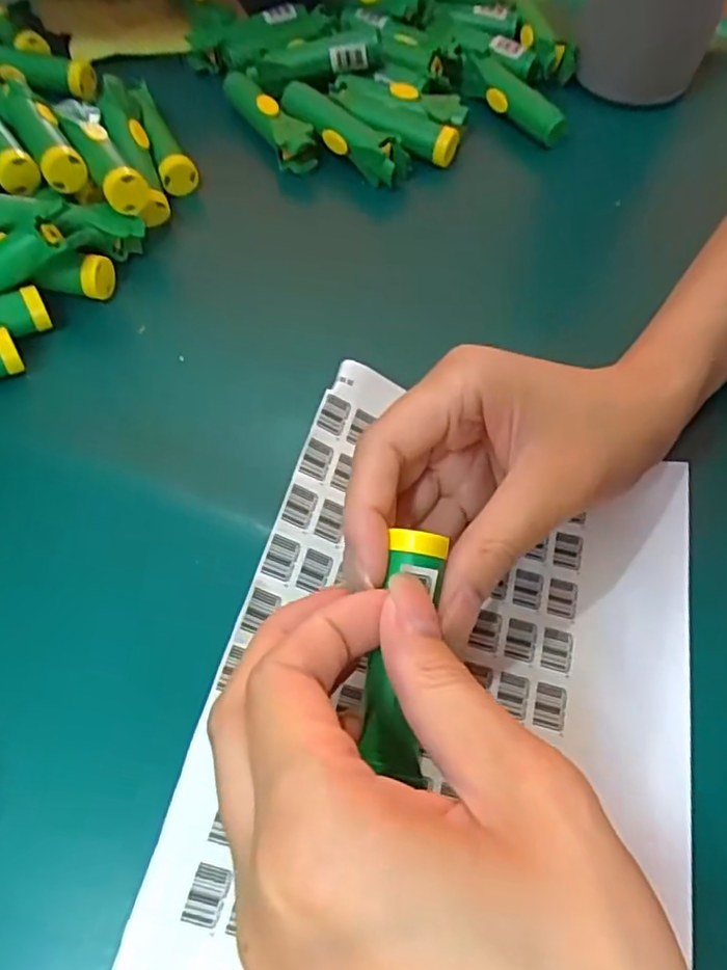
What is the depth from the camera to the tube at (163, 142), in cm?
35.1
